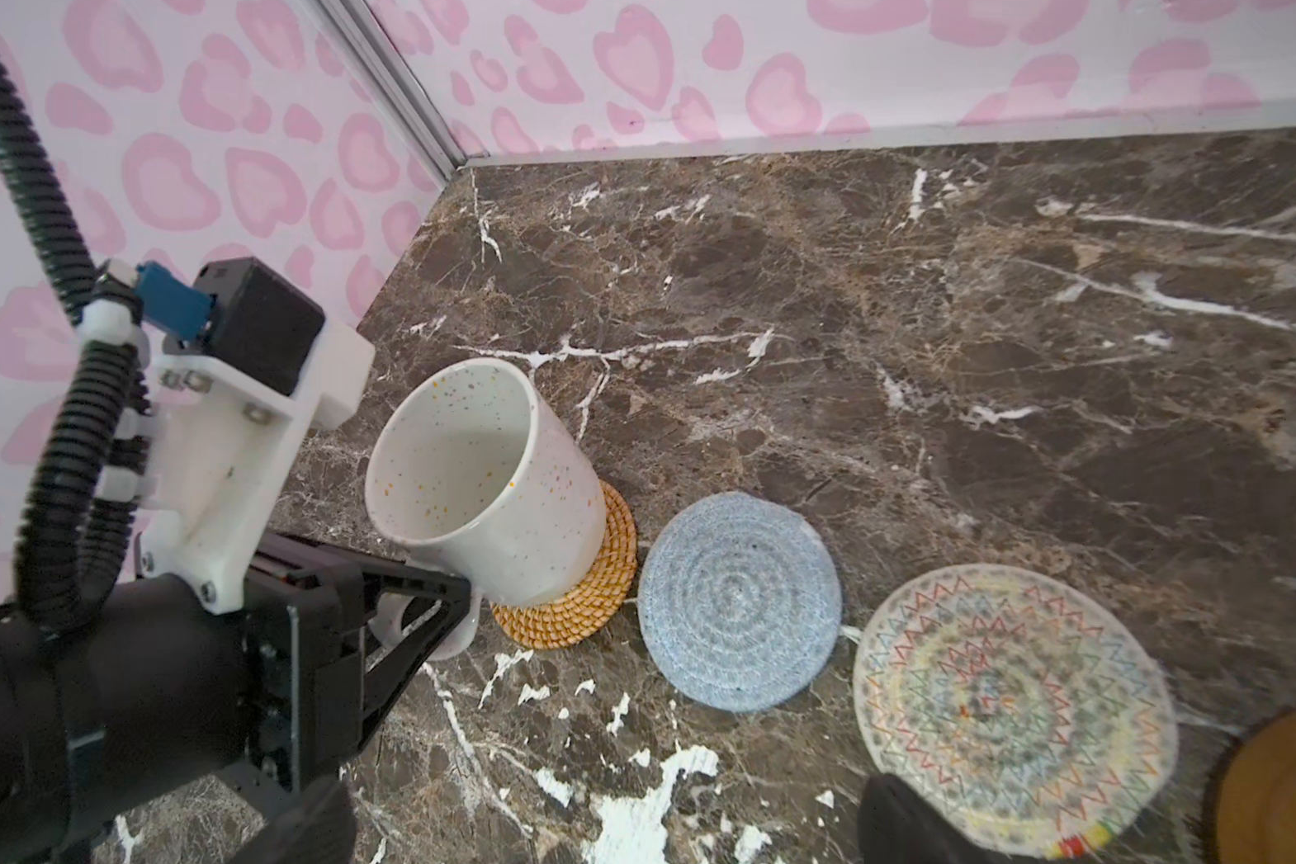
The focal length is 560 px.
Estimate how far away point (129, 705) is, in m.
0.134
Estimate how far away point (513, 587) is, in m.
0.261
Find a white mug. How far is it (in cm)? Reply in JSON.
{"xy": [526, 549], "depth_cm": 24.3}
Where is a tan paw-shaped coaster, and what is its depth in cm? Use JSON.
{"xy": [553, 625], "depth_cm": 32.9}
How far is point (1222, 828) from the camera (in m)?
0.182
